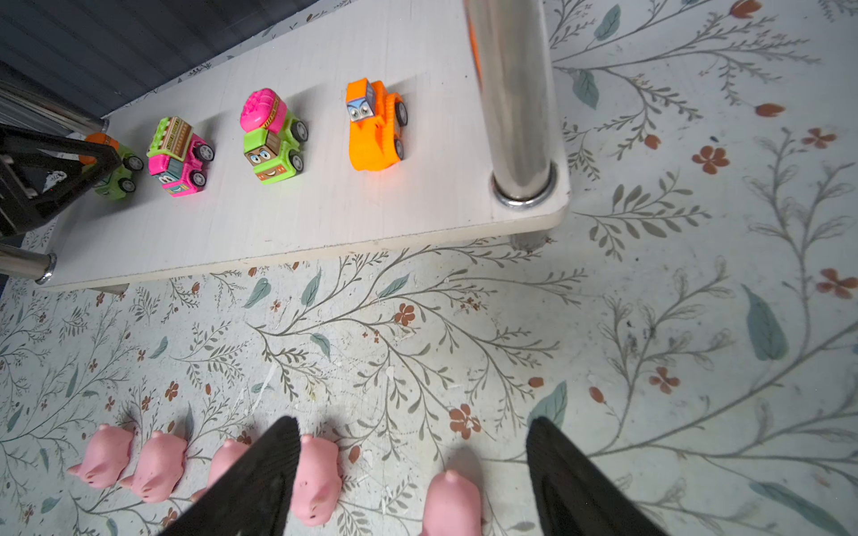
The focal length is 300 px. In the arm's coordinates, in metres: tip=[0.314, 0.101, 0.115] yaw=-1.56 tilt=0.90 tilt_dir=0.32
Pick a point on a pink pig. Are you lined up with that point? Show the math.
Pink pig: at (108, 449)
Spot straight below the gripper: (472, 409)
Offset right in the picture ≈ -0.323 m
Offset up in the picture ≈ -0.034 m
Picture right, in the arm's axes = (cos(yaw), sin(yaw)) = (cos(-1.56), sin(-1.56)) = (0.011, -1.000)
Picture up, in the arm's axes = (-sin(yaw), cos(yaw)) = (1.000, 0.011)
Move = offset right × picture right + offset up × picture up = -0.323 × (0.011, -1.000) + (-0.034) × (1.000, 0.011) = (-0.038, 0.323) m
Goal = tip + move = (0.314, 0.101) + (-0.038, 0.323) = (0.276, 0.424) m
Length of the move = √((-0.038)² + 0.323²) = 0.325 m
Lined up (within 0.02 m)? 0.325 ≥ 0.02, so no
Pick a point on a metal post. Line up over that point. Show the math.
Metal post: at (507, 23)
Spot straight below the gripper: (472, 409)
Offset right in the picture ≈ 0.044 m
Offset up in the picture ≈ 0.088 m
Picture right, in the arm's axes = (cos(yaw), sin(yaw)) = (cos(-1.56), sin(-1.56)) = (0.011, -1.000)
Picture up, in the arm's axes = (-sin(yaw), cos(yaw)) = (1.000, 0.011)
Move = offset right × picture right + offset up × picture up = 0.044 × (0.011, -1.000) + 0.088 × (1.000, 0.011) = (0.088, -0.043) m
Goal = tip + move = (0.314, 0.101) + (0.088, -0.043) = (0.402, 0.058) m
Length of the move = √(0.088² + (-0.043)²) = 0.098 m
Lined up before the move (within 0.02 m)? 0.098 ≥ 0.02, so no
